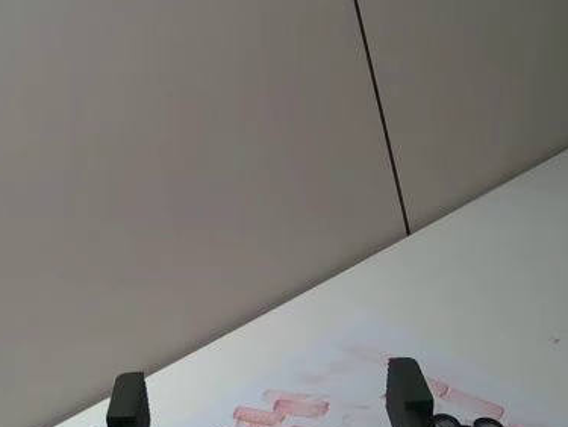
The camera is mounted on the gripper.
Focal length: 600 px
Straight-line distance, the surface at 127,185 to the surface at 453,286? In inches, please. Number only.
10.7
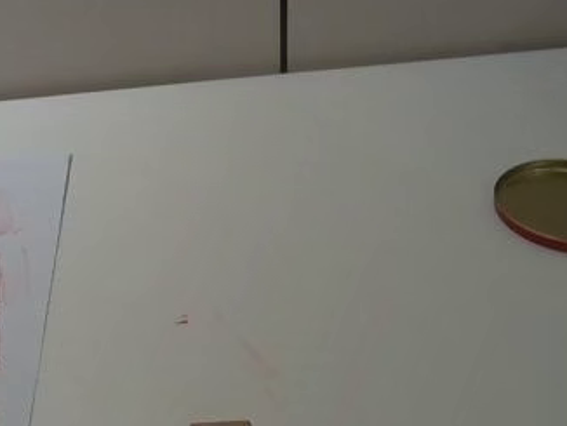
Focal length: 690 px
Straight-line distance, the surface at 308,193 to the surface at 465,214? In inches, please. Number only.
2.8
